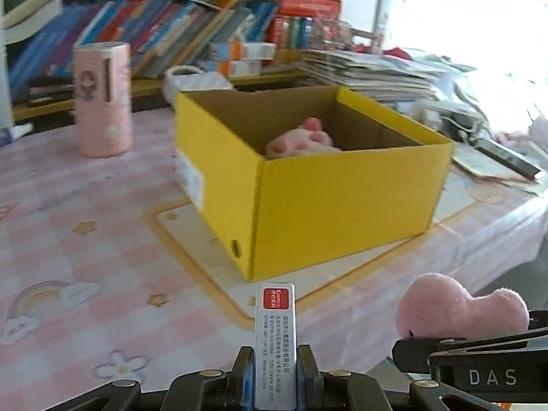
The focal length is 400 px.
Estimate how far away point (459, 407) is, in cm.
8.1
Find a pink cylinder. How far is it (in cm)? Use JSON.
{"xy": [101, 99], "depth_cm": 47.9}
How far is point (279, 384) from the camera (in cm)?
11.5
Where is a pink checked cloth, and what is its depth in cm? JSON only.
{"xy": [37, 265], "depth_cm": 33.6}
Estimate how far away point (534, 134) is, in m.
1.246
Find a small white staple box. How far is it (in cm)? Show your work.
Position in the image: (274, 345)
Opposite edges: (255, 359), (296, 358)
Size in pixels = √((296 − 255)² + (359 − 358)²) = 41 px
True size ≈ 1.3 cm
Depth = focal length × true size / size in pixels = 400 × 1.3 / 41 = 12.7 cm
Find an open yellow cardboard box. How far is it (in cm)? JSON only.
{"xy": [315, 190], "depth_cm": 32.5}
